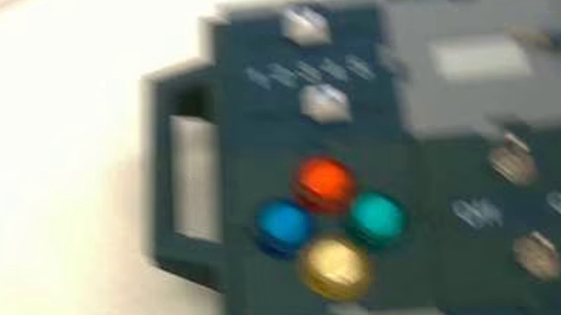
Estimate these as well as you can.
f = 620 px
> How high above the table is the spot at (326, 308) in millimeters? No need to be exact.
roughly 85 mm
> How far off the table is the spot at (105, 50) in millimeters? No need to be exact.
roughly 0 mm
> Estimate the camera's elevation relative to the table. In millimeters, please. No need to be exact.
roughly 384 mm
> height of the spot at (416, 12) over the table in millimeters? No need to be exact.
roughly 84 mm
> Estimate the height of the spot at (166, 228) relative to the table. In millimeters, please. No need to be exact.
roughly 85 mm
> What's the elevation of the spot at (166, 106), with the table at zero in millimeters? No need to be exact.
roughly 83 mm
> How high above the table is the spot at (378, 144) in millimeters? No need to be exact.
roughly 85 mm
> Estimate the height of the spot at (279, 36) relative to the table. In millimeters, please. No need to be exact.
roughly 85 mm
